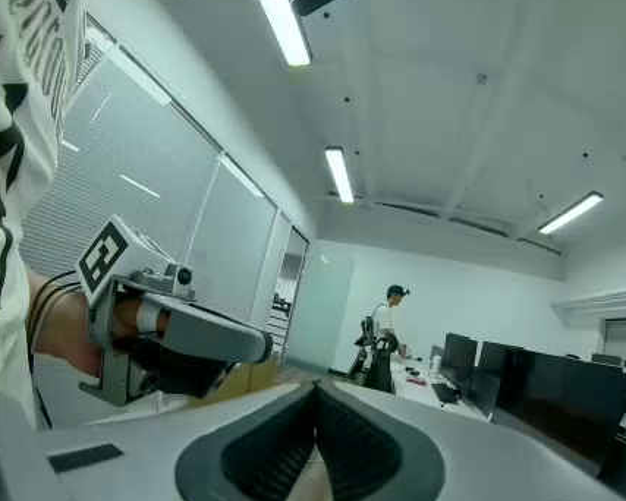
For my depth test, please say which of the spot at (x=156, y=402) and the spot at (x=461, y=239) is the farther object.
Answer:
spot at (x=461, y=239)
Judging by depth only, is the spot at (x=374, y=147) nearer to the viewer than the spot at (x=151, y=233)?
Answer:
No
Does the spot at (x=222, y=265) appear closer to the camera than the spot at (x=359, y=166) in this picture?
Answer:
Yes
Please report the distance between the lens and the spot at (x=378, y=117). (in meters) Digits only.
Answer:
2.58
